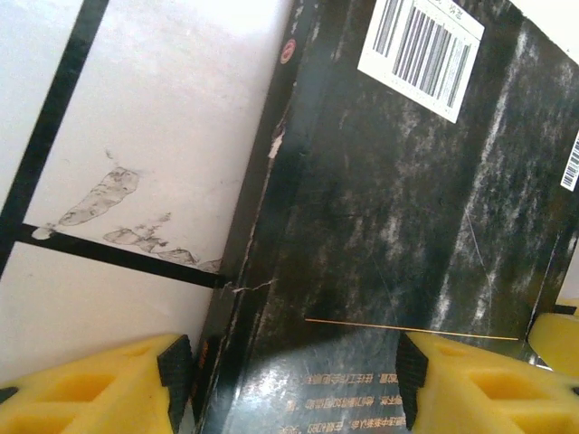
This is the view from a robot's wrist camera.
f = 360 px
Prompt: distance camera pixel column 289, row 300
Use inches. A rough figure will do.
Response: Approx. 3 inches

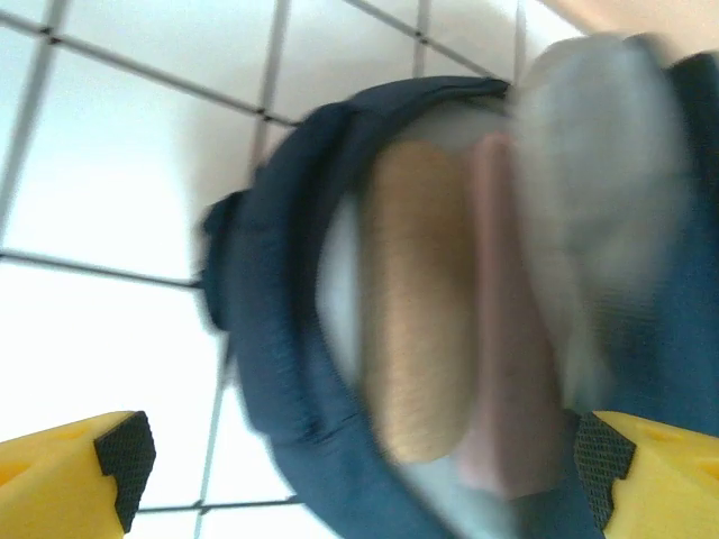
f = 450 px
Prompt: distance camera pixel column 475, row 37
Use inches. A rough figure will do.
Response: Approx. 13 inches

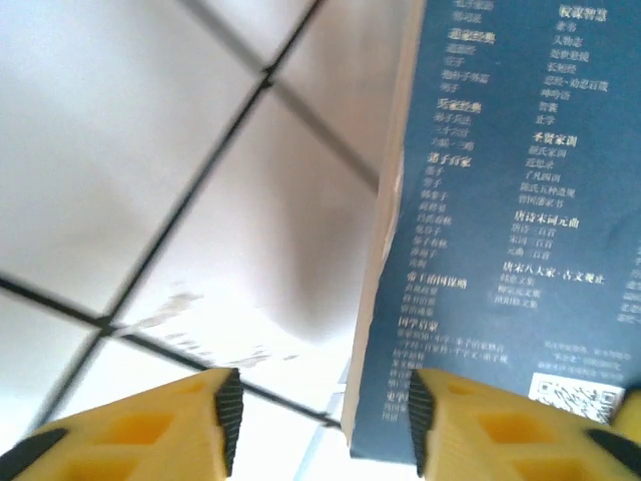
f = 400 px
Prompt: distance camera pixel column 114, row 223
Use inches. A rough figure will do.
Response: Approx. 5 inches

